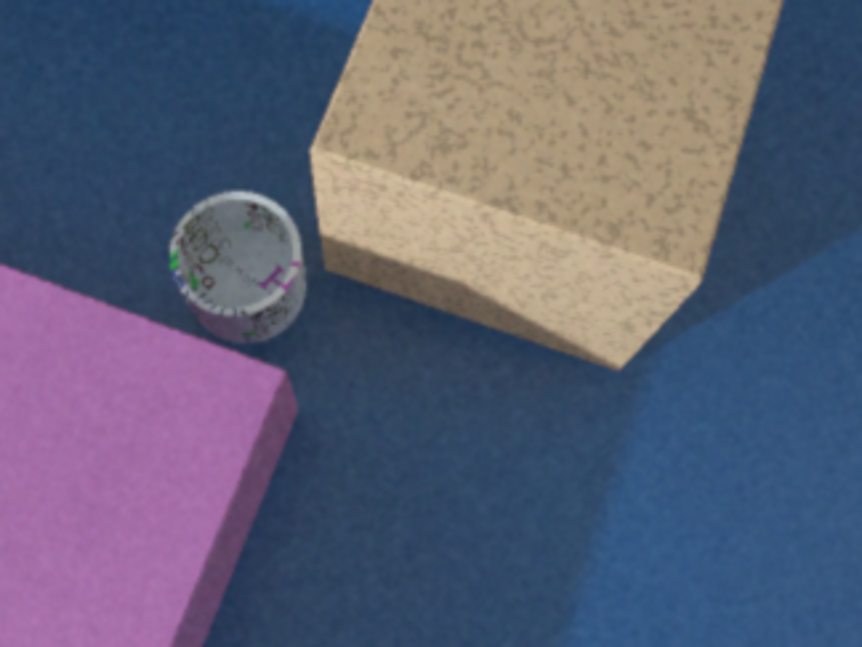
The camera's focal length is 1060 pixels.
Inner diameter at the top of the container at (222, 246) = 1.1 in
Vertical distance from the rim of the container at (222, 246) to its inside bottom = 0.8 in
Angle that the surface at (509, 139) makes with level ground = 0°
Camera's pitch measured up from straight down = 17°
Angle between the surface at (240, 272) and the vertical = 90°
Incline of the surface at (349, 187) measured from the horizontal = 90°
